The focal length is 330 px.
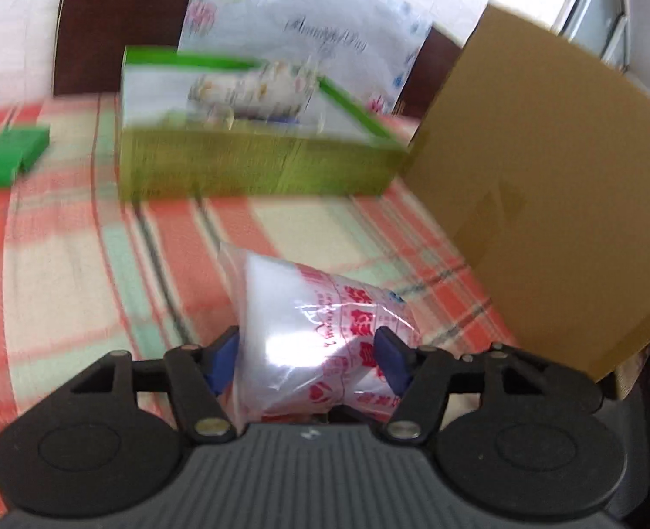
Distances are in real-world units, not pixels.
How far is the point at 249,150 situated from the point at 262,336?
0.513 feet

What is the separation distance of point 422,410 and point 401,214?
307mm

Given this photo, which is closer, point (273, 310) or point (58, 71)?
point (273, 310)

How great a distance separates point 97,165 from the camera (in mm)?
216

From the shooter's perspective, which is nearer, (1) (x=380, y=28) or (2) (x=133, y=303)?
(2) (x=133, y=303)

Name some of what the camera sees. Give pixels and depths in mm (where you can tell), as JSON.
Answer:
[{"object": "cardboard sheet", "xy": [535, 203], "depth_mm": 263}, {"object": "clear plastic packet", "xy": [316, 325]}]

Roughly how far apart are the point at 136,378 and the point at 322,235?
208mm

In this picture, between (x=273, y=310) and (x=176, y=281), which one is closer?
(x=273, y=310)

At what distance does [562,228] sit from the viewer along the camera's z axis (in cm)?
24.1

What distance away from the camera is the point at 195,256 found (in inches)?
7.89

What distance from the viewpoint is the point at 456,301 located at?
28.5 cm

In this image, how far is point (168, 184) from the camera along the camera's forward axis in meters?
0.214

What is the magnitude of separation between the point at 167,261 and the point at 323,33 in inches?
17.66

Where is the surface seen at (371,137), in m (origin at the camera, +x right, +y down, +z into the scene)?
(0.055, -0.148, 0.358)

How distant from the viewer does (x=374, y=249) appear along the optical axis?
29.0 cm

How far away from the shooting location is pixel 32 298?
0.420ft

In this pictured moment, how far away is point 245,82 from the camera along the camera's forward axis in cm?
26.4

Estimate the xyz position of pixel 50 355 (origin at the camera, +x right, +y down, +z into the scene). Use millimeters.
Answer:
(-138, 47, 117)
